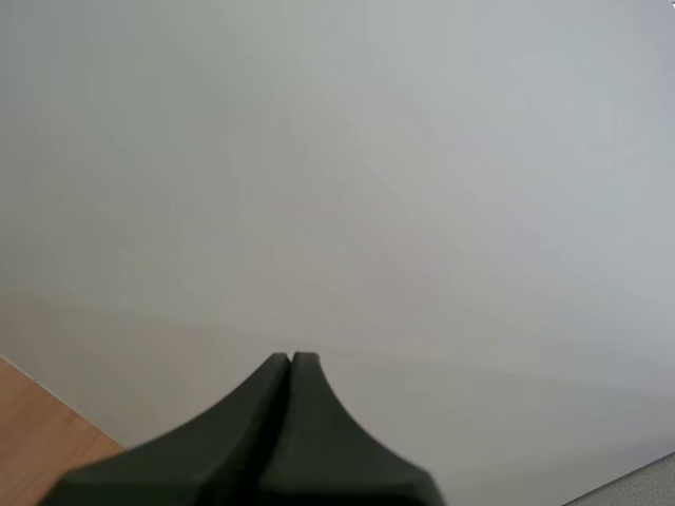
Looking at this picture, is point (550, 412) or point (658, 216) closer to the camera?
point (658, 216)

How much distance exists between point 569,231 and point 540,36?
0.172 meters

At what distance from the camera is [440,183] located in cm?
38.3

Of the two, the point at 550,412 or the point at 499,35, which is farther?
the point at 550,412

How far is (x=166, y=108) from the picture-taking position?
39.8 centimetres

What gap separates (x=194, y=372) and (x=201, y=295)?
115 mm

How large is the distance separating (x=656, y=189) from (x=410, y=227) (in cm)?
21.8

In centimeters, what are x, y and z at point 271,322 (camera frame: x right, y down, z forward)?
(-7.9, 7.4, 46.9)

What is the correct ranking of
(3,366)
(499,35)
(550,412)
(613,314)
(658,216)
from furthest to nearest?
(3,366) > (550,412) > (613,314) > (658,216) > (499,35)

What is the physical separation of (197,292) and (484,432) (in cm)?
37.5

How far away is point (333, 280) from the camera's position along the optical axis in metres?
0.438

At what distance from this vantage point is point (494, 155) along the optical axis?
0.366 meters

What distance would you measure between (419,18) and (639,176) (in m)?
0.236

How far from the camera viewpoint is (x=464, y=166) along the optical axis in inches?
14.70

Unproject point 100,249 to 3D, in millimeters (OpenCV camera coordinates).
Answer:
(-277, -9, 469)

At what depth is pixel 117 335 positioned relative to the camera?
0.515 meters

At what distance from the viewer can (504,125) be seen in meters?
0.356

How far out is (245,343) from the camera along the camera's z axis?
486 mm

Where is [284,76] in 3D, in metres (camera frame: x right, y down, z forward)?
(-0.051, -0.164, 0.369)

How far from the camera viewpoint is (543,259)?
0.395 meters

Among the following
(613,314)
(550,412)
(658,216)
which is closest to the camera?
(658,216)

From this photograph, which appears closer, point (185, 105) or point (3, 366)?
point (185, 105)

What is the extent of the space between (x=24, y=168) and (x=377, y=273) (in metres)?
0.403
